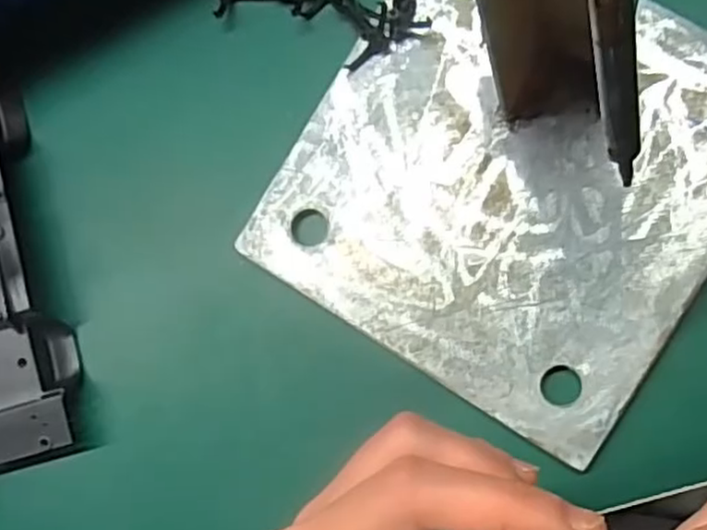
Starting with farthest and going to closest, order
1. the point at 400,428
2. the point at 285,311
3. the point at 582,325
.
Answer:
the point at 285,311 → the point at 582,325 → the point at 400,428

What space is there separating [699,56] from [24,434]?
36.3 cm

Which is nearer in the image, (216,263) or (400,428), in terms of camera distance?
(400,428)

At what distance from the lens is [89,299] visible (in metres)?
0.381

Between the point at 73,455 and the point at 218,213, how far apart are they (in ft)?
0.464

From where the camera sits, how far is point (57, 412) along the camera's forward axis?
1.183 feet

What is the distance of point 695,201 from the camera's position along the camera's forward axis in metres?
0.291

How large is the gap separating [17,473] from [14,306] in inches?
3.38

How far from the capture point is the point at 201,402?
13.88 inches

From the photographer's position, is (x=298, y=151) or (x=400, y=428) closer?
(x=400, y=428)

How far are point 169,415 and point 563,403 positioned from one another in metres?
0.194

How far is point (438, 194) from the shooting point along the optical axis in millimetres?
327

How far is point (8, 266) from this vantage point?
373 mm

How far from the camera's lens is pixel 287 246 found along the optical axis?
34.5 cm

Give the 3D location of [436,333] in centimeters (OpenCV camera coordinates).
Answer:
(3.9, 3.2, 31.7)

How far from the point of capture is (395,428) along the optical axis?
0.200 meters

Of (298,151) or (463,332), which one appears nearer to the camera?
(463,332)

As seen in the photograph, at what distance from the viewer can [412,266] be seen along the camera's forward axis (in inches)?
12.80

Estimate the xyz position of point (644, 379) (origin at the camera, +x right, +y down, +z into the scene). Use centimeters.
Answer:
(12.8, 5.0, 28.6)

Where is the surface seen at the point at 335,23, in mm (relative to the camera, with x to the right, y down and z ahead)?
(-5, -116, 362)

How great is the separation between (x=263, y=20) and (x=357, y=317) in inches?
6.22

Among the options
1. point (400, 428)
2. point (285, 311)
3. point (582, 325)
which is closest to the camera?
point (400, 428)

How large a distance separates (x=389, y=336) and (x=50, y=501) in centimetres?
19.5
